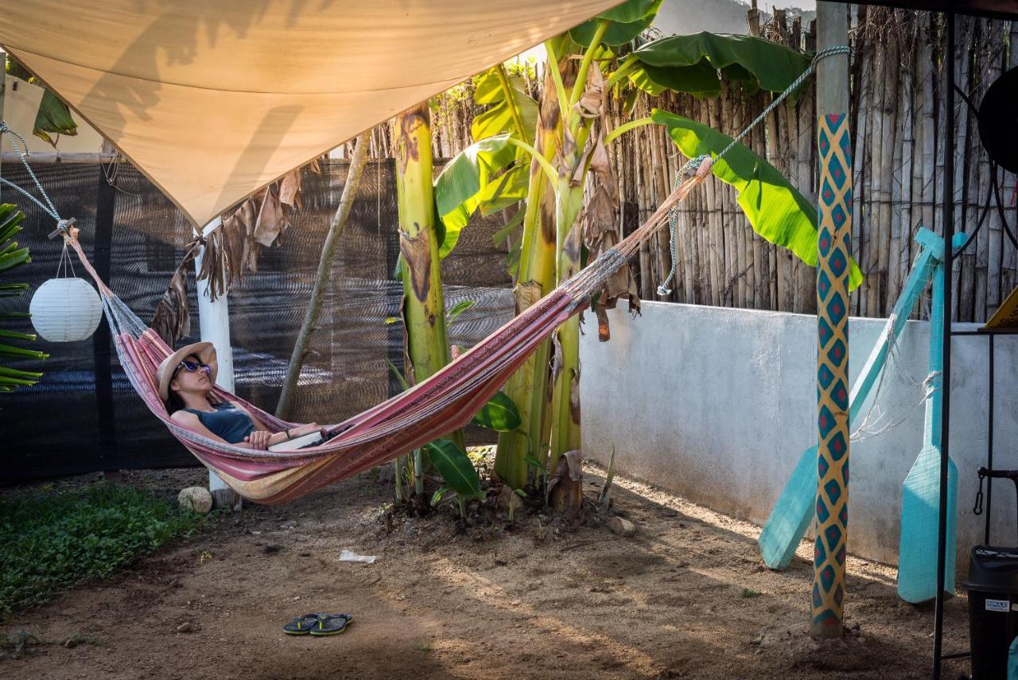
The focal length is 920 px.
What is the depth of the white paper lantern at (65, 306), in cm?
357.0
